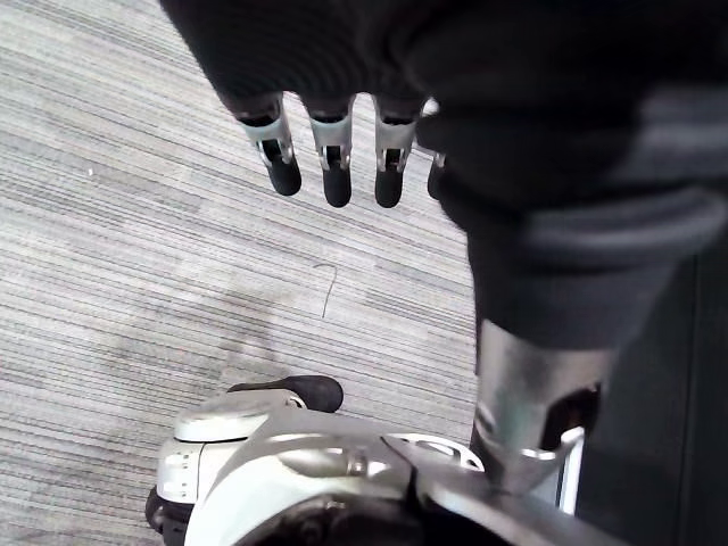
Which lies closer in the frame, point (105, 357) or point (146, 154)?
point (105, 357)

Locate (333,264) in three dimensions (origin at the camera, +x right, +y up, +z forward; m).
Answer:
(-0.072, 0.035, 0.625)

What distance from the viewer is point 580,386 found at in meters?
0.076

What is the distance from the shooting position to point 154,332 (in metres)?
0.531

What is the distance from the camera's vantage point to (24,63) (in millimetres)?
531

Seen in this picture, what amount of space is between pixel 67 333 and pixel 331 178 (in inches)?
21.53

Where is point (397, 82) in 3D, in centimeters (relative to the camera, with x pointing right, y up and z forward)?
(0.5, 4.4, 7.5)

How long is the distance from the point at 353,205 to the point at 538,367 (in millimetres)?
604

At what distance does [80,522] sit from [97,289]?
12.90 inches

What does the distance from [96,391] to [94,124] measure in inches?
16.42

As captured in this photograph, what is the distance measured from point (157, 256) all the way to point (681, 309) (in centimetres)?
91.9

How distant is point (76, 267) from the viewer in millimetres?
515

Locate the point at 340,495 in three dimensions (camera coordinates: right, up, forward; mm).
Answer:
(-12, -78, 127)

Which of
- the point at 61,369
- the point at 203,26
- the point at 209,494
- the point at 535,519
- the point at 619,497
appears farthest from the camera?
the point at 619,497

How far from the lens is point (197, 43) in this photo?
7.4 centimetres

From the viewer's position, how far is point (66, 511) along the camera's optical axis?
0.469 meters

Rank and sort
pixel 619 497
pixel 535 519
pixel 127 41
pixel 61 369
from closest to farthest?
pixel 535 519 → pixel 61 369 → pixel 619 497 → pixel 127 41

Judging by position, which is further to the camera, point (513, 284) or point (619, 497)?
point (619, 497)

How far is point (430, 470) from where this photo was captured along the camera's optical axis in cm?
12.2

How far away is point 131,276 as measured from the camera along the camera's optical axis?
0.533 m

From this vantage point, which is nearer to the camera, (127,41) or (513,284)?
(513,284)

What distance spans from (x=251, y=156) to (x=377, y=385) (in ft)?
1.517

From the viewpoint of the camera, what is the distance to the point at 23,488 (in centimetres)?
45.9
